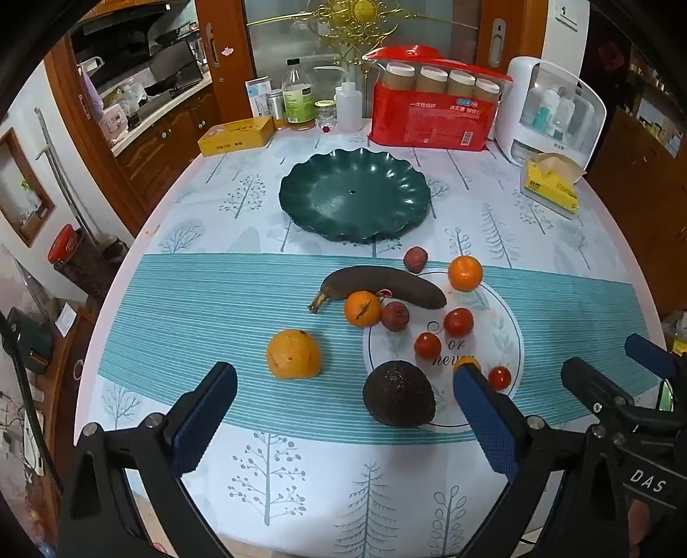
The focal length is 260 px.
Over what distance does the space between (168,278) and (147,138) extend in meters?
1.273

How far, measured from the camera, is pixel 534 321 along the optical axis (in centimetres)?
28.3

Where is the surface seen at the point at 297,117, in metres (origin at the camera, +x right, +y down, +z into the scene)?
(-0.108, -0.421, 0.535)

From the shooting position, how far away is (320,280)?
328 mm

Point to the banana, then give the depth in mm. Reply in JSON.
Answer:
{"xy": [382, 286], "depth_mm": 289}

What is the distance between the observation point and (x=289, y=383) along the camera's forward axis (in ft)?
0.858

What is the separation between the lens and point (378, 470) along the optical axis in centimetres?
21.1

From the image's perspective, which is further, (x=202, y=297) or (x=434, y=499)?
(x=202, y=297)

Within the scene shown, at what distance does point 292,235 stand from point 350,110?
37.5 cm

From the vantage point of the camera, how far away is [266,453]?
0.222m

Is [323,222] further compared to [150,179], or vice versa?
[150,179]

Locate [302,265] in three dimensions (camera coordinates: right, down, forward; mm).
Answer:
(-51, -34, 341)

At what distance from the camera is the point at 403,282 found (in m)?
0.287

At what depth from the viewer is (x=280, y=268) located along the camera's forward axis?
1.115ft

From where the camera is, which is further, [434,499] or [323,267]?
[323,267]

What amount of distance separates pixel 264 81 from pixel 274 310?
0.626 meters

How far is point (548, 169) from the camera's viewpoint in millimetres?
361

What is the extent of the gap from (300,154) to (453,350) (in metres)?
0.471
